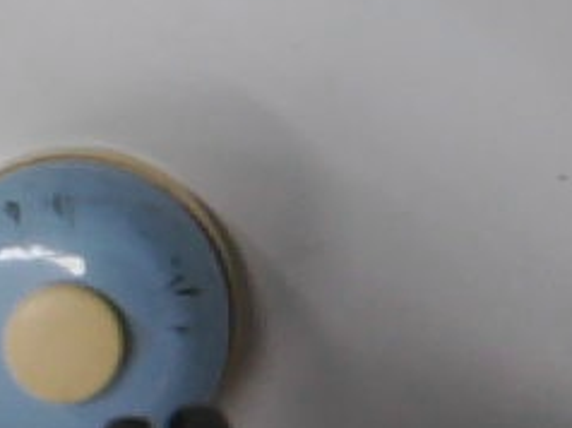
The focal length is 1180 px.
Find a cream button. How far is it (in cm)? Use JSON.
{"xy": [66, 345], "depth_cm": 19.6}
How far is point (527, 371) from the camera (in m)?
0.24
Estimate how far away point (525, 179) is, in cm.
23.5
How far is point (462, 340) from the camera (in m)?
0.24
